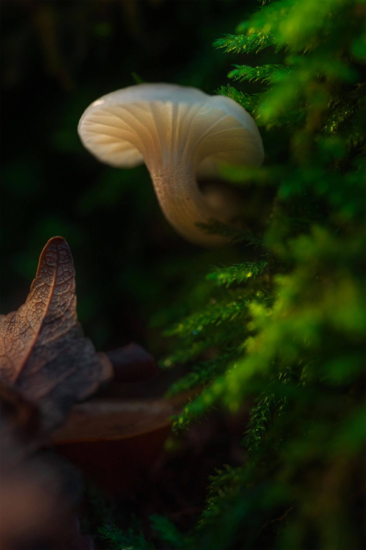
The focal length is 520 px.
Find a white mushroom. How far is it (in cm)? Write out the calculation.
Pixel: (173, 144)
Edges: (94, 101), (259, 163)
Apparent span = √((259 − 94)² + (163 − 101)²) = 176 px
True span ≈ 2.1 cm
Depth = focal length × true span ÷ apparent span = 520 × 2.1 ÷ 176 = 6.2 cm
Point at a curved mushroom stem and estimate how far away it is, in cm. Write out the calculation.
Pixel: (188, 203)
Edges: (161, 168), (220, 244)
Apparent span = √((220 − 161)² + (244 − 168)²) = 96 px
True span ≈ 1.2 cm
Depth = focal length × true span ÷ apparent span = 520 × 1.2 ÷ 96 = 6.5 cm
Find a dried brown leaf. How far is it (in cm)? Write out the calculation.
Pixel: (115, 419)
Edges: (53, 434), (181, 406)
Apparent span = √((181 − 53)² + (434 − 406)²) = 131 px
True span ≈ 1.5 cm
Depth = focal length × true span ÷ apparent span = 520 × 1.5 ÷ 131 = 6.0 cm
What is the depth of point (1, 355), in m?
0.052
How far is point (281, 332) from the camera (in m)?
0.043
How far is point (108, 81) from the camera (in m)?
0.084
